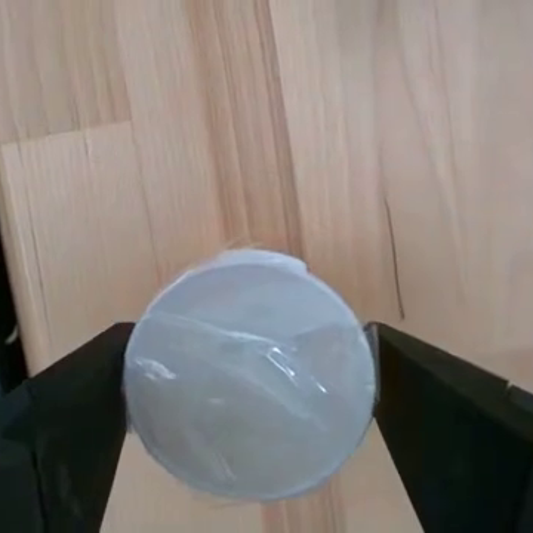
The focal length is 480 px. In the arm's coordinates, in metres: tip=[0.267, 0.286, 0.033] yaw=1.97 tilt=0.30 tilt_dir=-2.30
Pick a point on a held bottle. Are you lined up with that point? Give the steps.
Held bottle: at (250, 378)
Where the gripper would land: (257, 348)
Gap right in the image ≈ -0.001 m
Gap up in the image ≈ 0.000 m
Image right, in the arm's axes = (cos(yaw), sin(yaw)) = (cos(1.97), sin(1.97)) = (-0.389, 0.921)
Image up, in the arm's axes = (-sin(yaw), cos(yaw)) = (-0.921, -0.389)
Move = gap right × image right + gap up × image up = -0.001 × (-0.389, 0.921) + 0.000 × (-0.921, -0.389) = (0.000, -0.001) m
New position = tip + move = (0.267, 0.286) + (0.000, -0.001) = (0.267, 0.285) m
Distance to move = √(0.000² + (-0.001)²) = 0.001 m
Lined up (within 0.02 m)? 0.001 < 0.02, so yes
